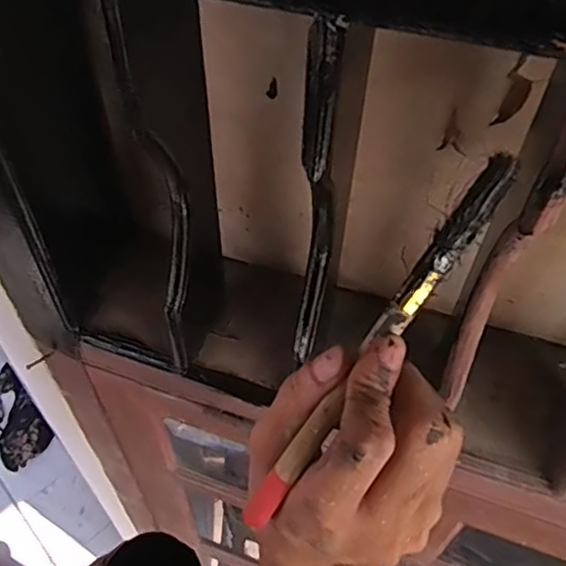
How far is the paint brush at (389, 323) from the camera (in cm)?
23.4
